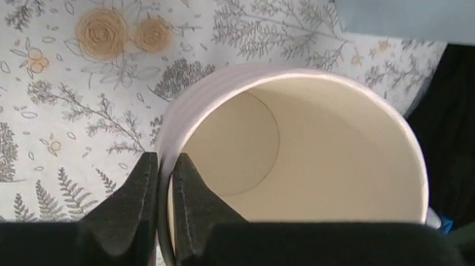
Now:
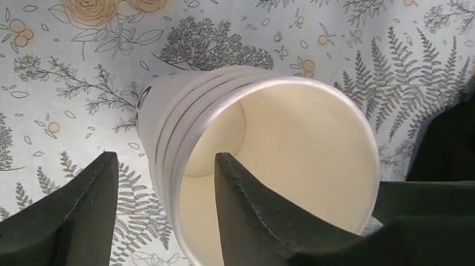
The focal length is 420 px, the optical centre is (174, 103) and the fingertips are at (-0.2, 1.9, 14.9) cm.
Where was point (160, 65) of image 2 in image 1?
[153, 98]
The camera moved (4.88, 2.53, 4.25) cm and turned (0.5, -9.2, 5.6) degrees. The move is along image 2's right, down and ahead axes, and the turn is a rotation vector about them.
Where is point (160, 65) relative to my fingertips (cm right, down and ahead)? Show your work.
In image 1: (153, 98)
Lens distortion: small
Corrected for the turn = (153, 98) rotated by (-0.5, 9.2, -5.6) degrees = (220, 100)
Shift in x = 220 − 160 = 60 px
Pixels from centre = 220 − 174 = 46 px
Depth = (focal length × move right − pixels from centre × move ahead) / shift = (420 × 4.88 − 46 × 4.25) / 60 = (2049.6 − 195.5) / 60 = 1854.1 / 60 = 30.9 cm
Right of the camera = (x − centre x) × depth / focal length = (160 − 174) × 30.9 / 420 = -1.0 cm
Down from the camera = (y − centre y) × depth / focal length = (65 − 103) × 30.9 / 420 = -2.8 cm
Offset = (right, down, depth) − fingertips = (-1.0, -2.8, 30.9) − (-0.2, 1.9, 14.9) = (-0.8, -4.7, 16.0) cm
Between the fingers? no
